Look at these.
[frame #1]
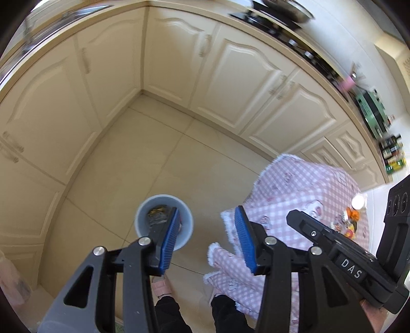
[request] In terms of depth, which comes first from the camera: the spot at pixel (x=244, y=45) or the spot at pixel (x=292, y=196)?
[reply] The spot at pixel (x=292, y=196).
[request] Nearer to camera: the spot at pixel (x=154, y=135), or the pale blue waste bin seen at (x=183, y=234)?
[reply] The pale blue waste bin seen at (x=183, y=234).
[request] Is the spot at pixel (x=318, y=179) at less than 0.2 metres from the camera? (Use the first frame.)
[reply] Nope.
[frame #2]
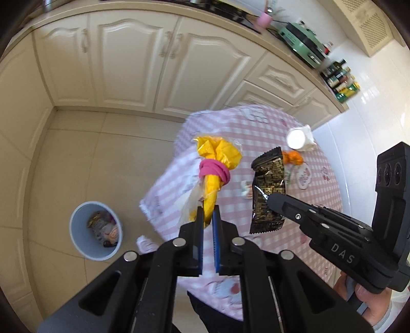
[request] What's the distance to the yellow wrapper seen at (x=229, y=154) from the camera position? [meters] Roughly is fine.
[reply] 0.13 metres.
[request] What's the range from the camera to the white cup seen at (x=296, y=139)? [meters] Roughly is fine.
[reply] 0.34 metres.
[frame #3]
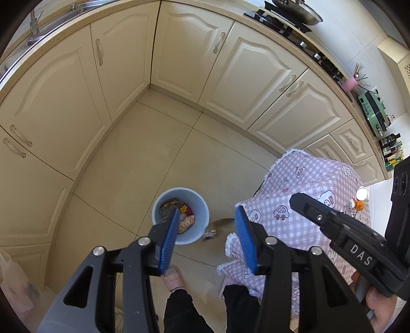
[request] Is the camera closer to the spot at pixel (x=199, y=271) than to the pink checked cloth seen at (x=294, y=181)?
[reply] Nope.
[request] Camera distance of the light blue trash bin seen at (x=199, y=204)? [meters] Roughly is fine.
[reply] 0.72 metres.
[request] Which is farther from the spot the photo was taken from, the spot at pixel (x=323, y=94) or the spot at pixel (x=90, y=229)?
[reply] The spot at pixel (x=90, y=229).
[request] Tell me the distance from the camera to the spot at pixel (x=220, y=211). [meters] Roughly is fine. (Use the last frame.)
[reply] 0.97 metres.
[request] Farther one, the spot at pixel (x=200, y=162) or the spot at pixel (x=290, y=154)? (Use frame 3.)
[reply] The spot at pixel (x=200, y=162).
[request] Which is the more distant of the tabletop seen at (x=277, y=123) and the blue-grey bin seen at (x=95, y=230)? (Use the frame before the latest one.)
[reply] The blue-grey bin.
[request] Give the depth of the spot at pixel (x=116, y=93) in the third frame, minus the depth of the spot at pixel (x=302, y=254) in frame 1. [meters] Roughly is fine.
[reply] 0.63 metres.
